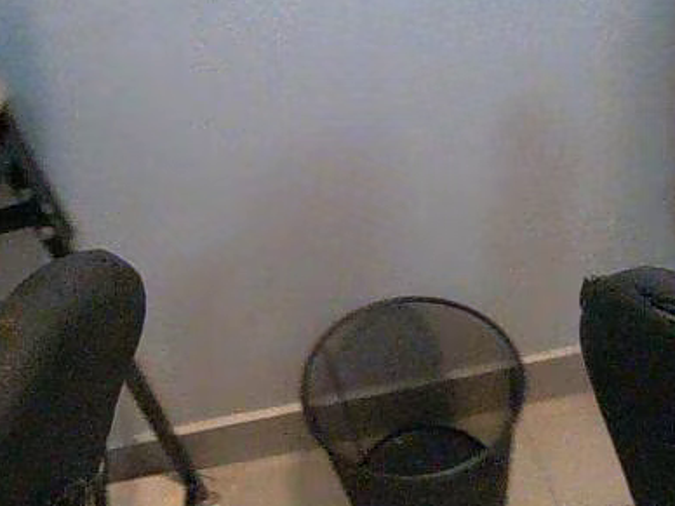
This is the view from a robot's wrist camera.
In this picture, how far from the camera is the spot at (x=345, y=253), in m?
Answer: 0.862 meters.
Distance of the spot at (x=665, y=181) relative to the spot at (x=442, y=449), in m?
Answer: 0.454 meters.
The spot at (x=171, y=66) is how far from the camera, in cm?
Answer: 70.3 centimeters.
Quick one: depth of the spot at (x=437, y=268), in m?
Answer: 0.886 meters.
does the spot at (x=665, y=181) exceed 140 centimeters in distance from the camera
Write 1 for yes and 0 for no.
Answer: 0
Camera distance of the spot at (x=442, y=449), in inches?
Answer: 39.0 inches.
